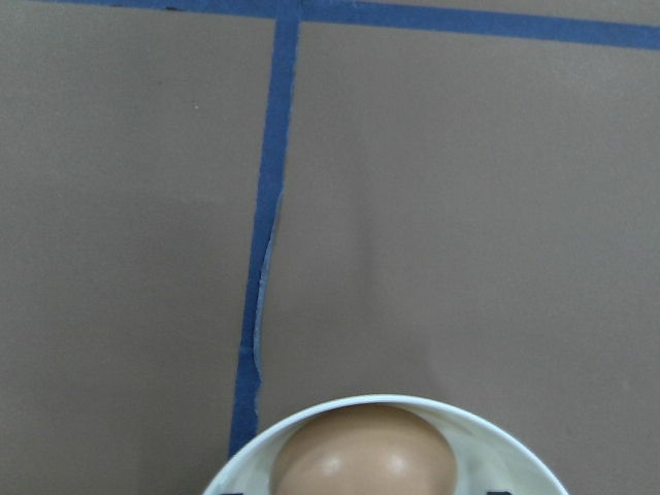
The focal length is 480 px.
### From the camera, how far is the egg at (363,454)?
(A) 153 millimetres
(B) 81 millimetres
(A)

### I want to know how far the surface at (348,473) is from the camera.
(A) 220 millimetres
(B) 151 millimetres
(B)

### Camera-to-surface at (547,22) range?
(A) 192 millimetres
(B) 403 millimetres
(A)

### So how far away from us is the surface at (266,202) in this picture?
(A) 190 millimetres
(B) 108 millimetres
(C) 62 millimetres
(A)

### What's the 3D distance the surface at (266,202) to the egg at (363,454)?
(A) 46 millimetres
(B) 10 millimetres
(C) 21 millimetres
(D) 99 millimetres
(D)

